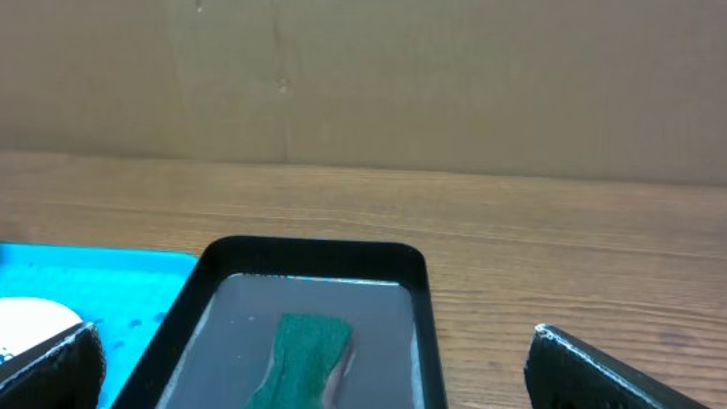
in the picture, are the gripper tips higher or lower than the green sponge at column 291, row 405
Higher

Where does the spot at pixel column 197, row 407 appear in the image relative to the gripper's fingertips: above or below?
Below

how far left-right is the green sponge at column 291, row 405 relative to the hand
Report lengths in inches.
Left: 0.5 in

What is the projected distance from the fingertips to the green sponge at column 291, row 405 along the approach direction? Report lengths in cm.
Roughly 11.3 cm

